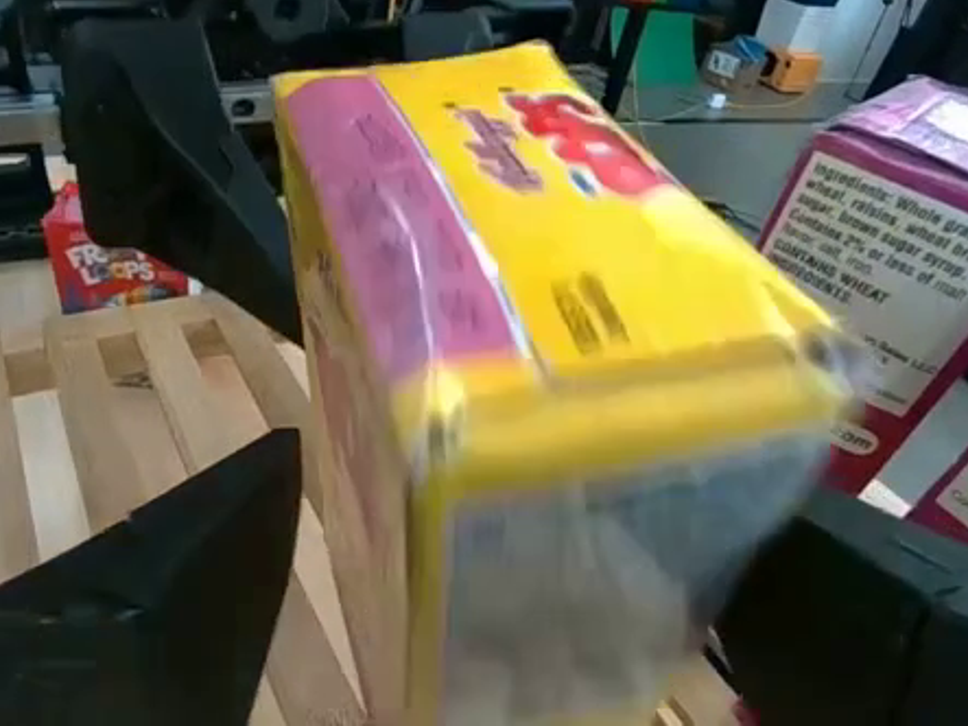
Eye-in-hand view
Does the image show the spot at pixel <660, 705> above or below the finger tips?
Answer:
below
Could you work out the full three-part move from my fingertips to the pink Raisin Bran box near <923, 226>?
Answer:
7.3 centimetres right, 3.1 centimetres up, 2.2 centimetres forward
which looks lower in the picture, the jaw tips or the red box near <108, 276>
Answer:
the jaw tips
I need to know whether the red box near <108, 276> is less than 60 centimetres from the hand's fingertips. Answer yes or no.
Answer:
yes
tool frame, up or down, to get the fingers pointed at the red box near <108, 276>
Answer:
down
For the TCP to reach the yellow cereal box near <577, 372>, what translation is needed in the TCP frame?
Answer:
0.2 centimetres right, 3.2 centimetres up, 4.2 centimetres back
